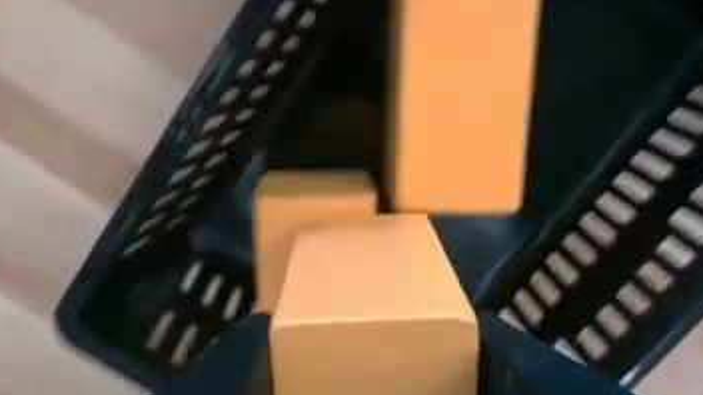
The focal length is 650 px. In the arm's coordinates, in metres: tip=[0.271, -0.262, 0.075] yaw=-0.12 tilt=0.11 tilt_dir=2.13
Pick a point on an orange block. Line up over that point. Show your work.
Orange block: pixel (374, 348)
Spot straight below the gripper: (374, 339)
Gap right in the picture ~ -0.001 m
Gap up in the picture ~ 0.007 m
Picture right, in the arm's axes = (cos(yaw), sin(yaw)) = (cos(-0.12), sin(-0.12)) = (0.993, -0.120)
Picture up, in the arm's axes = (-sin(yaw), cos(yaw)) = (0.120, 0.993)
Move = gap right * picture right + gap up * picture up = -0.001 * (0.993, -0.120) + 0.007 * (0.120, 0.993) = (0.000, 0.007) m
New position = tip + move = (0.271, -0.262) + (0.000, 0.007) = (0.271, -0.255) m
Length of the move = sqrt(0.000**2 + 0.007**2) = 0.007 m
Lined up before moving (within 0.02 m)? 0.007 < 0.02, so yes
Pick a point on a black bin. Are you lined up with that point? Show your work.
Black bin: pixel (202, 248)
Spot straight below the gripper: (374, 339)
Gap right in the picture ~ -0.048 m
Gap up in the picture ~ -0.009 m (as if seen from straight overhead; perspective puts the point's pixel above the landing spot)
Picture right, in the arm's axes = (cos(yaw), sin(yaw)) = (cos(-0.12), sin(-0.12)) = (0.993, -0.120)
Picture up, in the arm's axes = (-sin(yaw), cos(yaw)) = (0.120, 0.993)
Move = gap right * picture right + gap up * picture up = -0.048 * (0.993, -0.120) + (-0.009) * (0.120, 0.993) = (-0.049, -0.003) m
New position = tip + move = (0.271, -0.262) + (-0.049, -0.003) = (0.222, -0.265) m
Length of the move = sqrt((-0.049)**2 + (-0.003)**2) = 0.049 m
Lined up (within 0.02 m)? 0.049 >= 0.02, so no
